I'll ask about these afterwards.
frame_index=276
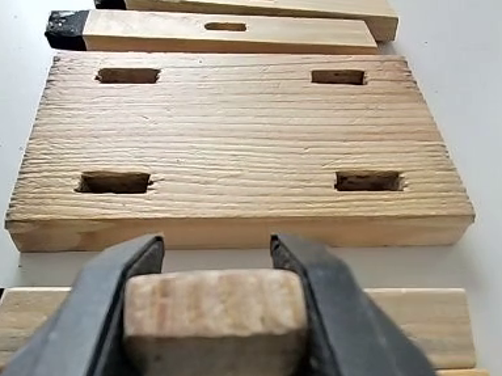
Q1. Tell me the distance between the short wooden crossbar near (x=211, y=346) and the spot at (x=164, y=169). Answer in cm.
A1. 15.5

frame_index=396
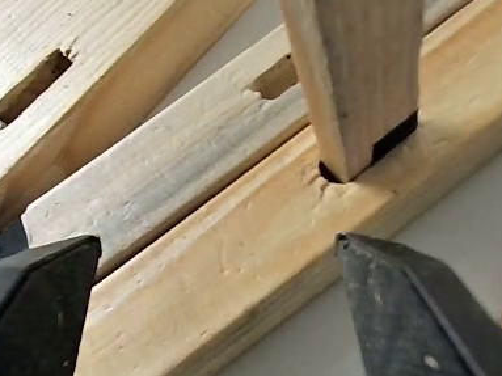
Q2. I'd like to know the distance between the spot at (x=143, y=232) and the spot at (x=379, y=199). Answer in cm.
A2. 7.0

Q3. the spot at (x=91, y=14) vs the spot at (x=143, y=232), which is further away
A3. spot at (x=91, y=14)

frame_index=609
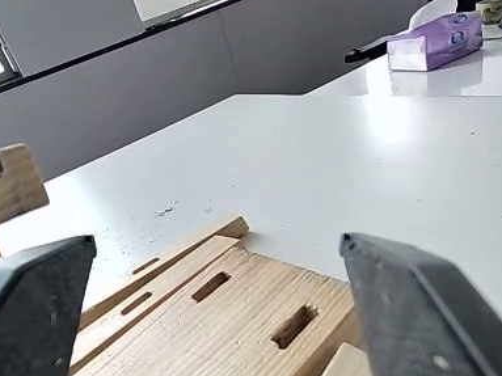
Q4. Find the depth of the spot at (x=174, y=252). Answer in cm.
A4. 38.0

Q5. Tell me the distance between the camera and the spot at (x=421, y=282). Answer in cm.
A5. 7.0

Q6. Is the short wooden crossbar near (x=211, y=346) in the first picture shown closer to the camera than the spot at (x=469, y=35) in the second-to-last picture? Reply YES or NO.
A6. YES

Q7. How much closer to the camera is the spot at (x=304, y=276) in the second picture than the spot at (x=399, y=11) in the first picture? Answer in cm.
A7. 25.9

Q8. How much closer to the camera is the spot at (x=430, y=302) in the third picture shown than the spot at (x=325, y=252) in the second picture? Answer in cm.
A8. 4.3

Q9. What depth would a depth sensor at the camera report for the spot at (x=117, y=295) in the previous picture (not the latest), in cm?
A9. 11.2

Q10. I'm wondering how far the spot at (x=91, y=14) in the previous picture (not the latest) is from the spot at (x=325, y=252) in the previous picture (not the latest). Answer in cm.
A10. 13.3

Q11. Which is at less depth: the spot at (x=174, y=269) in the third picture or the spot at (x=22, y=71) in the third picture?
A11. spot at (x=174, y=269) in the third picture

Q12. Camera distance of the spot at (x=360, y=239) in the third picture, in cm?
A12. 9.6

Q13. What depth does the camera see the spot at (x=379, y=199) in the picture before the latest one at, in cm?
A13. 11.3

